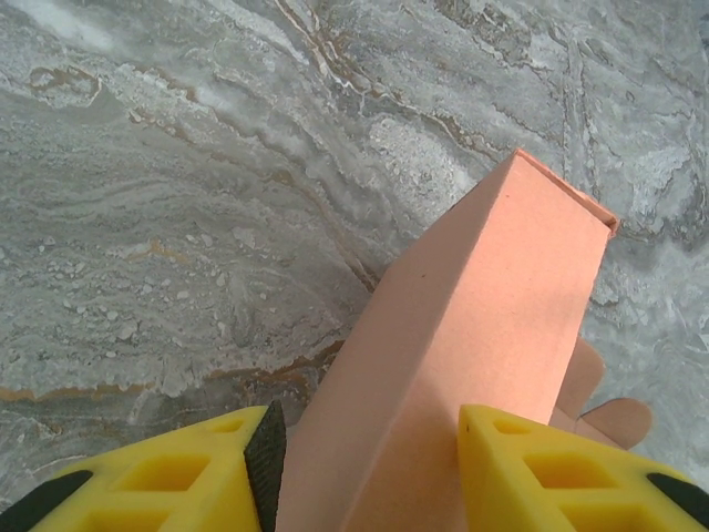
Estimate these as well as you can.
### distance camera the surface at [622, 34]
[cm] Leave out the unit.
41.7

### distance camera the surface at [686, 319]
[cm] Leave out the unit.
36.9

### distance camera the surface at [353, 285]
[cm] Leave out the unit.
20.6

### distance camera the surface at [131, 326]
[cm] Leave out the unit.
15.4

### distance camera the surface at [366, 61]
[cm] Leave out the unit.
23.8

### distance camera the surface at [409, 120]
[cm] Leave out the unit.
24.6

